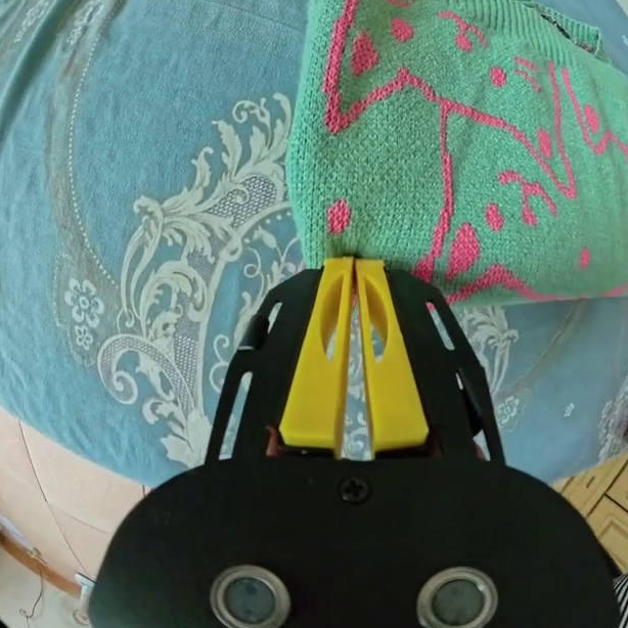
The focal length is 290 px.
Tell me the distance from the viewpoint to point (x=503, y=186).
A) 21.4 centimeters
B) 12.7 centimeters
A) 21.4 centimeters
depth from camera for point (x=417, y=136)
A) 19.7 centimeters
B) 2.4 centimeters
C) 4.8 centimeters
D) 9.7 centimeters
A) 19.7 centimeters
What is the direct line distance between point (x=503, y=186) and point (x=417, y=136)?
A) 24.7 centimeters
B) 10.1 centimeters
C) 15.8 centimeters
B) 10.1 centimeters
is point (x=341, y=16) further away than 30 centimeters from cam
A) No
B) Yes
A) No
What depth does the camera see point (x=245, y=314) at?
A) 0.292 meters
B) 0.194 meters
A) 0.292 meters
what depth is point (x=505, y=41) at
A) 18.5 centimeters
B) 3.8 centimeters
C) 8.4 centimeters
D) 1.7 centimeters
A) 18.5 centimeters
